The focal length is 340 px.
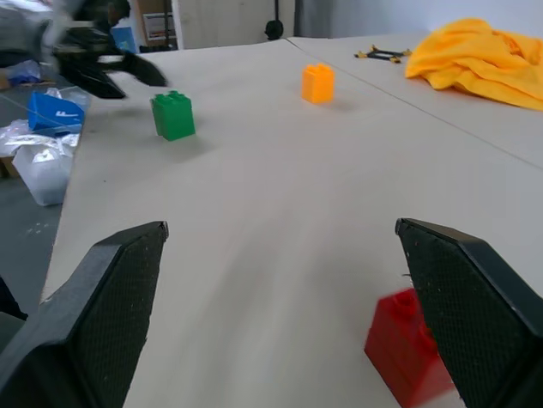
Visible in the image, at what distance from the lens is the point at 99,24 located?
357 mm

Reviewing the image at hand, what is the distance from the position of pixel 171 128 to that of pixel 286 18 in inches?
39.87

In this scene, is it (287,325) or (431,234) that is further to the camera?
(287,325)

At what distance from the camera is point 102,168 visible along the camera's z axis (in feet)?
1.022

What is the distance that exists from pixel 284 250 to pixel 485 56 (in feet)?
1.559

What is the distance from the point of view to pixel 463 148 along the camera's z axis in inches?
13.77

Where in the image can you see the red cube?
[409,357]

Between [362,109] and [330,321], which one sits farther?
[362,109]

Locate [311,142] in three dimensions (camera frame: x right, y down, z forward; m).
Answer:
(0.042, -0.065, 0.356)

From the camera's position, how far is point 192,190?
283 mm

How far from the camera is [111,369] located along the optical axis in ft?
0.212

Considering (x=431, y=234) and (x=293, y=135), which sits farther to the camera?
(x=293, y=135)

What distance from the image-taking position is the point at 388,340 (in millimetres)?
145

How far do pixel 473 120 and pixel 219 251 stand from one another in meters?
0.362

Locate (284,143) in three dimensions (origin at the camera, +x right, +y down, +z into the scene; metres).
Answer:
(0.013, -0.062, 0.353)

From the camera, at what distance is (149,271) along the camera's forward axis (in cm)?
8.6

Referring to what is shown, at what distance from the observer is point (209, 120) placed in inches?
15.80

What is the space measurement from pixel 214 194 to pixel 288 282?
0.108 metres
